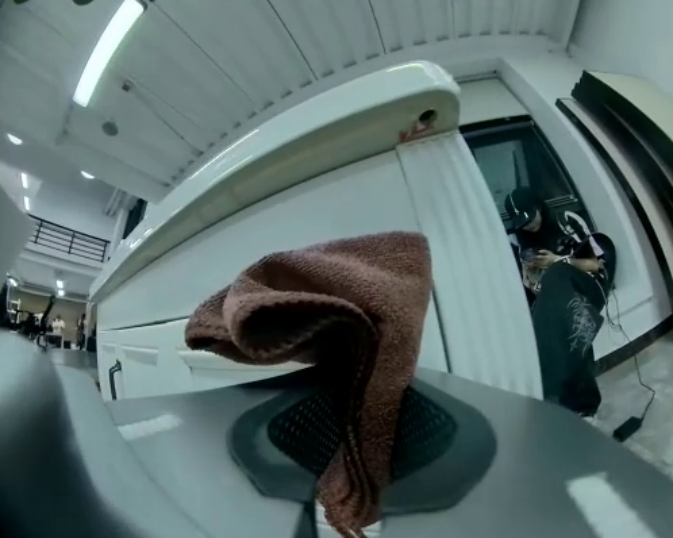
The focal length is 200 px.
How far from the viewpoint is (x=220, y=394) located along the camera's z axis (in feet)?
0.221

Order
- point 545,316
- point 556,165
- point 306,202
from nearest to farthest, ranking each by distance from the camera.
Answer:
point 306,202
point 545,316
point 556,165

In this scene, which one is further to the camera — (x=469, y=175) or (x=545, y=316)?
(x=545, y=316)

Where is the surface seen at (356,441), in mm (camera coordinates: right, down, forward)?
(6, 84, 83)

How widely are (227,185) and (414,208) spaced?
6.31 inches

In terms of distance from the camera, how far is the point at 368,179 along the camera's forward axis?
144 mm

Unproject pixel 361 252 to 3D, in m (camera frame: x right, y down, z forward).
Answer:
(0.011, -0.007, 0.089)

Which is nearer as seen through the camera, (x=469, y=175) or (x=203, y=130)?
(x=469, y=175)

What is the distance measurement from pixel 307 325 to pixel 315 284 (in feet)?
0.057

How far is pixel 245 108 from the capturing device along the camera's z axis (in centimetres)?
197.2

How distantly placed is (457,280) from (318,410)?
3.86 inches

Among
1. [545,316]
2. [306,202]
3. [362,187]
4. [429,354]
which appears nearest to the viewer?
[429,354]

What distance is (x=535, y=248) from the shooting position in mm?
687

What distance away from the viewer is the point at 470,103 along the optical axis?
123.9 cm

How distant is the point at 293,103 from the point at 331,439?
2.592 m

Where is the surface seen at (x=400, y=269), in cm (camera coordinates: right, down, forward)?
(2.8, 0.0, 8.5)

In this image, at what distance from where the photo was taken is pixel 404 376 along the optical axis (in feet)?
0.257

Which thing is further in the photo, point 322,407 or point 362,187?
point 362,187

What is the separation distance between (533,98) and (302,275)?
2196 mm

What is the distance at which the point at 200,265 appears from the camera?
21.6 centimetres

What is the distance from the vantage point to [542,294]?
51.0 centimetres

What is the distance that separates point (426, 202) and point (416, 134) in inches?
2.27

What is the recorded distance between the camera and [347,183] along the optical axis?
5.95 inches
